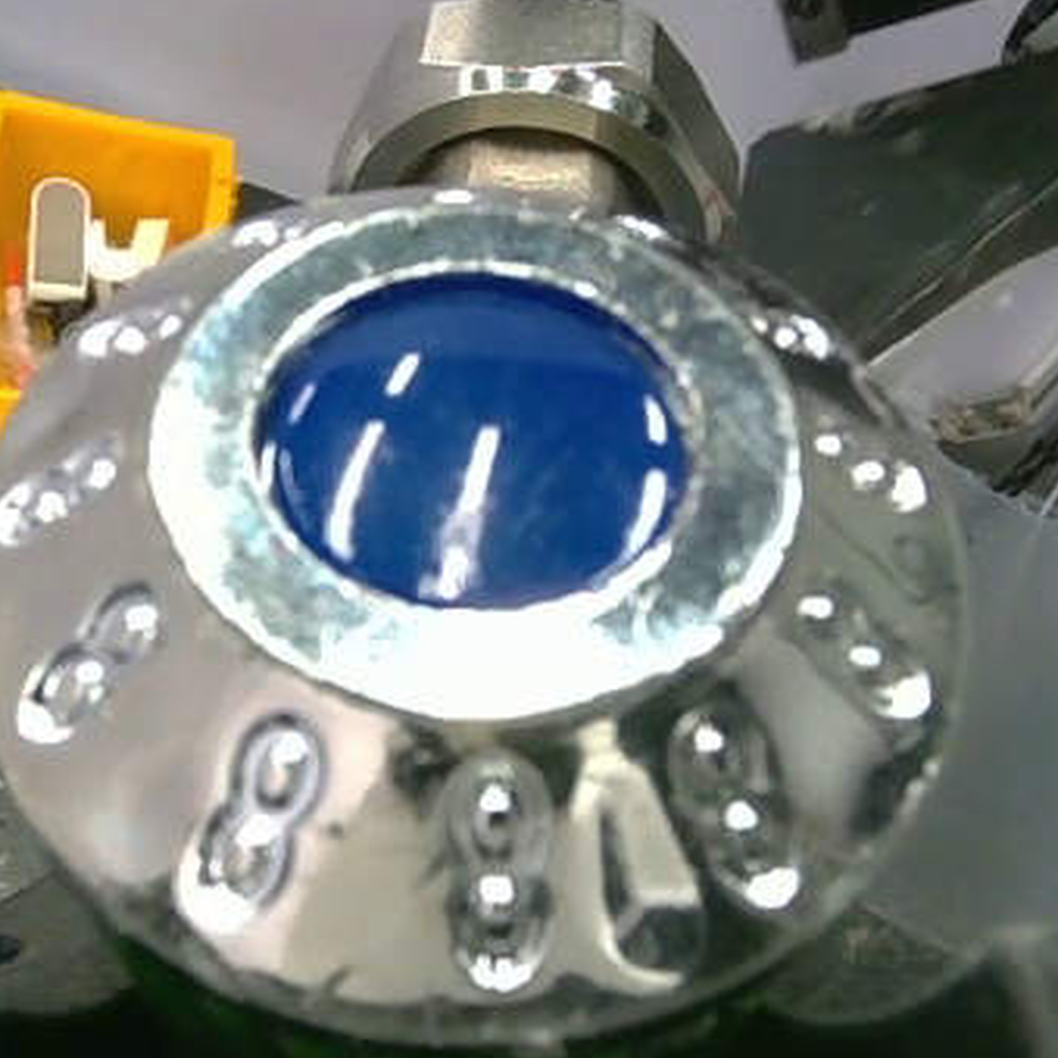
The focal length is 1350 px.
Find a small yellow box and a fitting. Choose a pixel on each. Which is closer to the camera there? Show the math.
Small yellow box: pixel (157, 173), depth ≈ 65.9 cm
Fitting: pixel (535, 92), depth ≈ 12.1 cm
Depths: 12.1 < 65.9
Closer: fitting
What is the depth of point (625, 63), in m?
0.12
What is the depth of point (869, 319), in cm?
16.3
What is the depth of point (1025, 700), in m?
0.70
